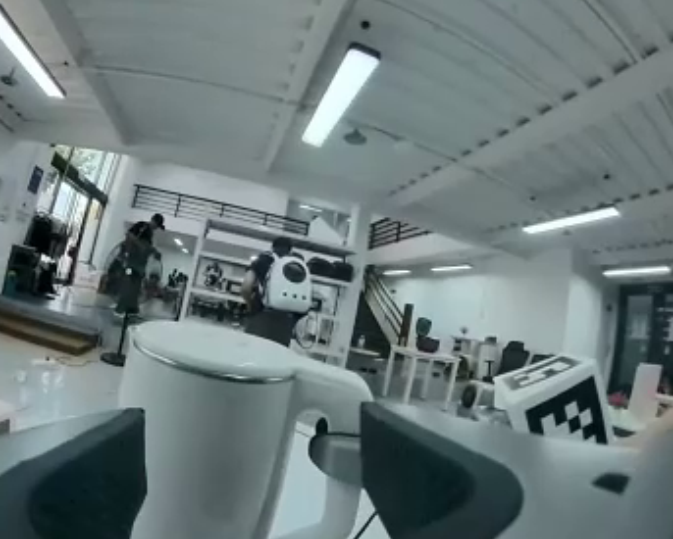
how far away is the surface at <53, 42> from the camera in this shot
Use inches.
55 inches.
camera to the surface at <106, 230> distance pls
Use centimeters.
Around 383 centimeters.
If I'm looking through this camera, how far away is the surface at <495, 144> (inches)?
About 105 inches.
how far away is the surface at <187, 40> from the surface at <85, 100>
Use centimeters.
Straight line: 179 centimeters.
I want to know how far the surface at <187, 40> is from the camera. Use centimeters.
About 171 centimeters.
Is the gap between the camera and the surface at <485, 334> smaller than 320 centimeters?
No.
